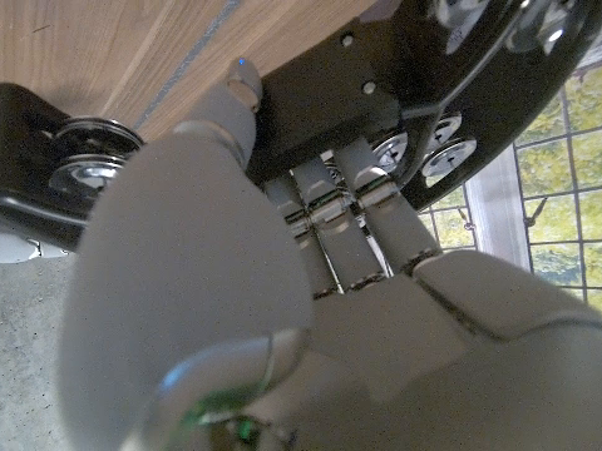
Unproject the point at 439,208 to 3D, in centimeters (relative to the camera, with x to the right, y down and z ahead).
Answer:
(23.2, -2.5, 48.8)

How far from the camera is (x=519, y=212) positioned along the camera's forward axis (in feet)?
1.42

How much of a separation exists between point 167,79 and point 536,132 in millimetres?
565

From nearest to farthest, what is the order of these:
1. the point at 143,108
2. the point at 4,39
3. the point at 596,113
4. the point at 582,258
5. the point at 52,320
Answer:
the point at 4,39 → the point at 596,113 → the point at 582,258 → the point at 143,108 → the point at 52,320

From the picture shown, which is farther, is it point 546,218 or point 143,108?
point 143,108

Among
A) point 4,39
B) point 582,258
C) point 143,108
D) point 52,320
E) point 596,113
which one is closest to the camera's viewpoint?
point 4,39

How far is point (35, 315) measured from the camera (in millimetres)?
648

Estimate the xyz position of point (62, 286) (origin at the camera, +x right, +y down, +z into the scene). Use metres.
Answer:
(-0.630, 0.148, 0.691)

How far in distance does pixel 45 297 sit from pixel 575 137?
3.517 ft

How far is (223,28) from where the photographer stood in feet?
1.33

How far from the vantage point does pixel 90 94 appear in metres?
0.43

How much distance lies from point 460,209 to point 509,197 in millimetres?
64

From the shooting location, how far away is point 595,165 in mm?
377

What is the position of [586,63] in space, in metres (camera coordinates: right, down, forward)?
(0.341, -0.179, 0.363)

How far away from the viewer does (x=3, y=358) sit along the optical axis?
0.60m

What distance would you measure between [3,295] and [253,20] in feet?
2.62

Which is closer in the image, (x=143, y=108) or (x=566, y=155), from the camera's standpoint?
(x=566, y=155)

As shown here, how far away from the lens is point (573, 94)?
0.37 m

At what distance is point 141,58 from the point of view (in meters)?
0.39

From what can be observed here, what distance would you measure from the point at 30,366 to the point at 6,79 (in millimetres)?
633

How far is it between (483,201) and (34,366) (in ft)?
3.30

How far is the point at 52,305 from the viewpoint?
671mm
